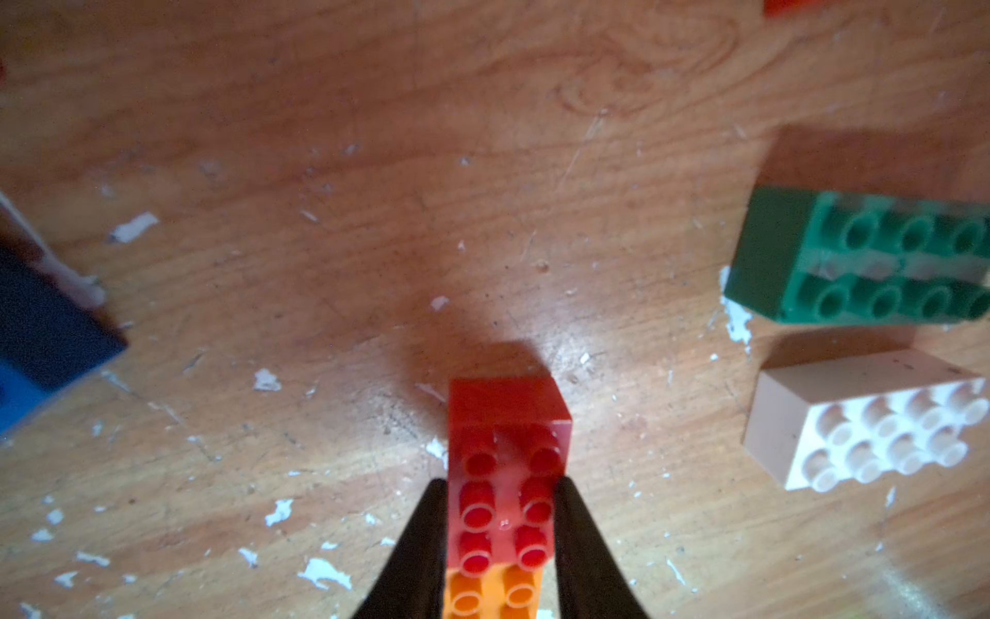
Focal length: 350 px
<question>Is the white plastic brick at <857, 418> less than 5.6 centimeters from where the fingers end?
A. No B. Yes</question>
<answer>A</answer>
<question>pointing at the green brick at <840, 259>: required horizontal and vertical move
A. left by 8 centimeters and up by 6 centimeters B. left by 8 centimeters and down by 6 centimeters C. right by 8 centimeters and up by 6 centimeters D. right by 8 centimeters and down by 6 centimeters</question>
<answer>C</answer>
<question>How far in front of the end effector tip, along its axis, is the green brick at <840, 259>?
A. 3 centimeters B. 2 centimeters</question>
<answer>B</answer>
